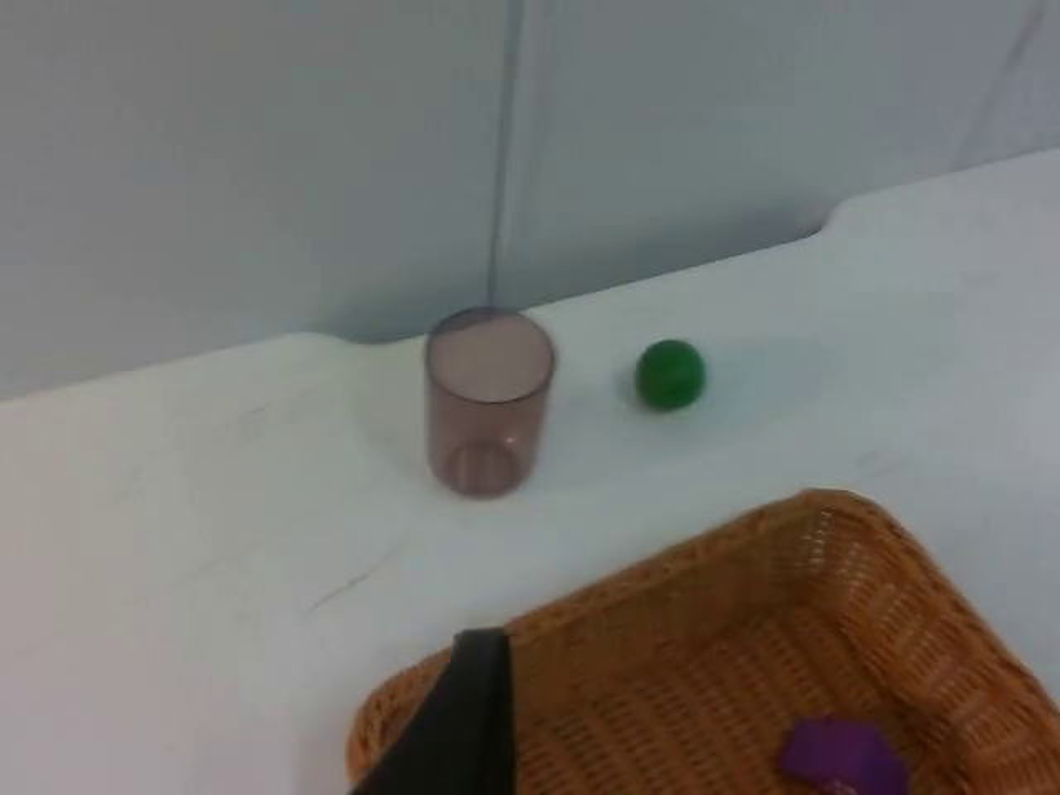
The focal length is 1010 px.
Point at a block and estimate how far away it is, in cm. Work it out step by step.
Location: (843, 757)
Endpoints: (780, 756), (900, 756)
Size in the image = 900 - 780 = 120 px
Real size ~ 5.5 cm
Depth = focal length * real size / size in the image = 1010 * 5.5 / 120 = 46.3 cm
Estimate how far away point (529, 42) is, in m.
0.59
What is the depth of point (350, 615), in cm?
54.8
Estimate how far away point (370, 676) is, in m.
0.53
